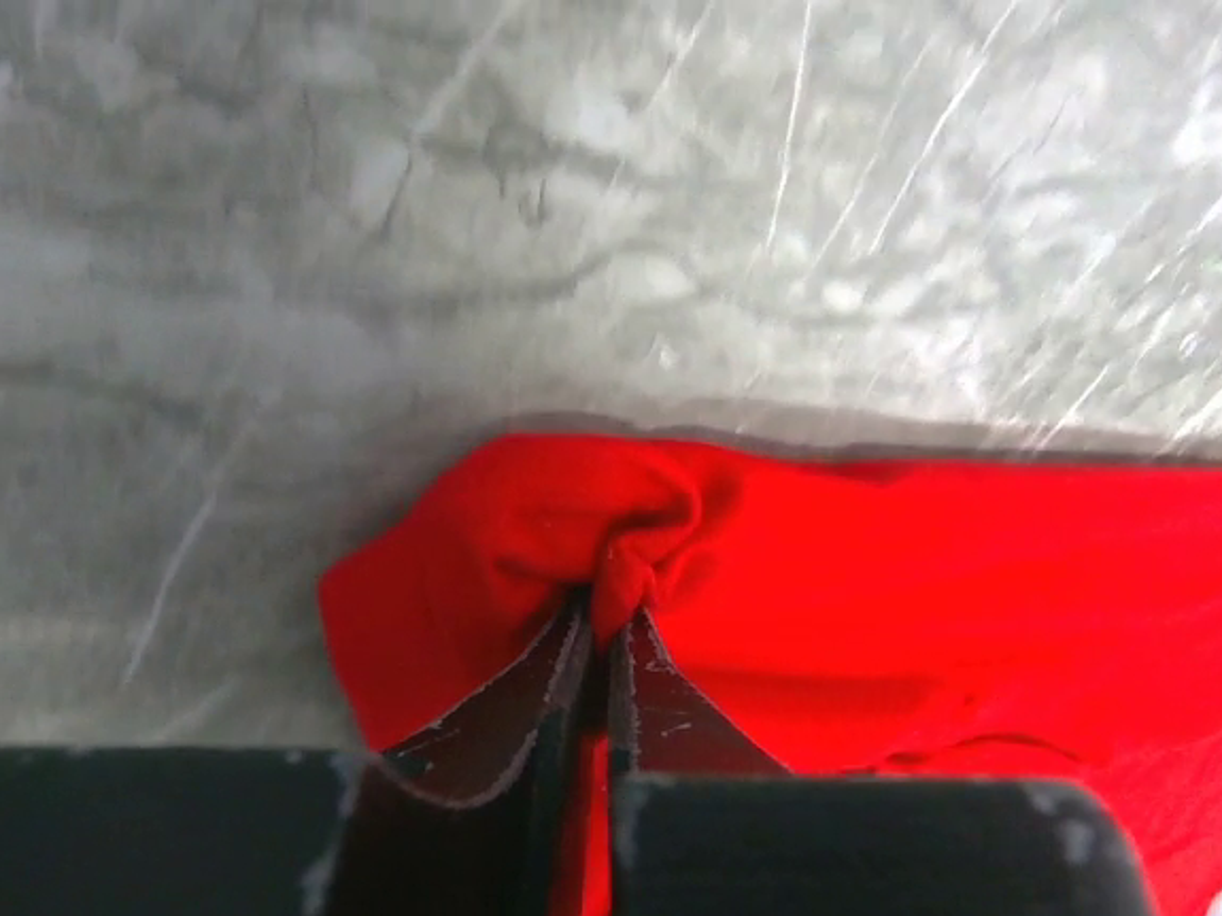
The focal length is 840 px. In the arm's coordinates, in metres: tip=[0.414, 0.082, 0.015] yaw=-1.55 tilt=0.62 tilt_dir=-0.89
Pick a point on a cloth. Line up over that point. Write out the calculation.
Cloth: pixel (855, 596)
Spot straight below the gripper: (596, 603)
Error right in the image ≈ 0.066 m
Error up in the image ≈ -0.020 m
Image right, in the arm's axes = (cos(yaw), sin(yaw)) = (cos(-1.55), sin(-1.55)) = (0.021, -1.000)
Image up, in the arm's axes = (-sin(yaw), cos(yaw)) = (1.000, 0.021)
Move = error right · image right + error up · image up = 0.066 · (0.021, -1.000) + (-0.020) · (1.000, 0.021) = (-0.019, -0.066) m
New position = tip + move = (0.414, 0.082) + (-0.019, -0.066) = (0.395, 0.016) m
Length of the move = √((-0.019)² + (-0.066)²) = 0.069 m
Lined up before the move (within 0.02 m)? 0.069 ≥ 0.02, so no
